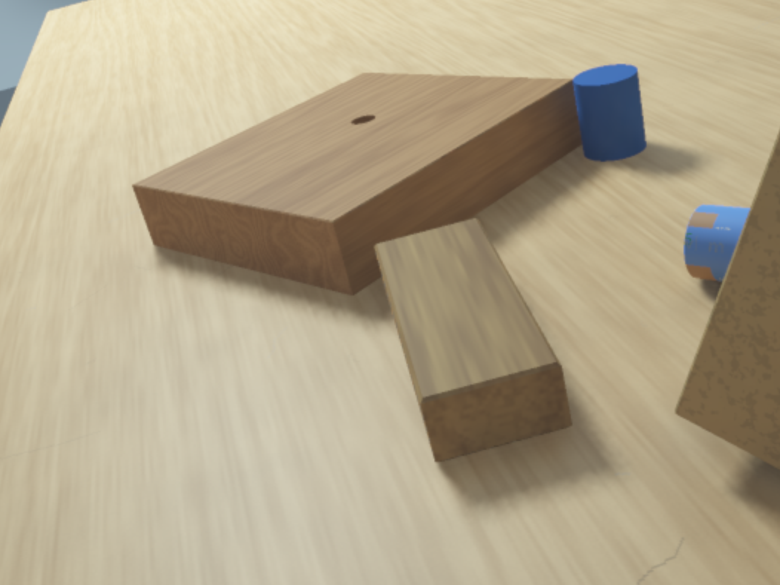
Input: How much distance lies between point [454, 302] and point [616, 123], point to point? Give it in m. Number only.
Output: 0.14
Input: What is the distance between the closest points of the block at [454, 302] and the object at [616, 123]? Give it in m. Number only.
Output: 0.09
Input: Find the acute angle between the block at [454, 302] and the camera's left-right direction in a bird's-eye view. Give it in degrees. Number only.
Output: 83
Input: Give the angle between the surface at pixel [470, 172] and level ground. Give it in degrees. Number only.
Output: 90
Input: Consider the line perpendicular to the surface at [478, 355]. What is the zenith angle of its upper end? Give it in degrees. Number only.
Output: 0
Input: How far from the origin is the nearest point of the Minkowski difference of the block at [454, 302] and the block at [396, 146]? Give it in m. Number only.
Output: 0.01
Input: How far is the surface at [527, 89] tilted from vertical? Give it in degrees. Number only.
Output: 90
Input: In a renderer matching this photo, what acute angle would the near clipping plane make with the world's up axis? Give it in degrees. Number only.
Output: 26
